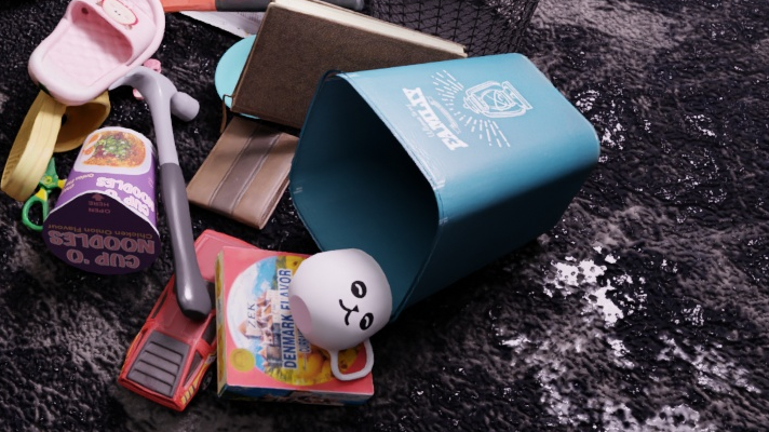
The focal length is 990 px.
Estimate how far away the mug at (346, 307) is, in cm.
90.5
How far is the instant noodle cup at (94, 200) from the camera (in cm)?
104.4
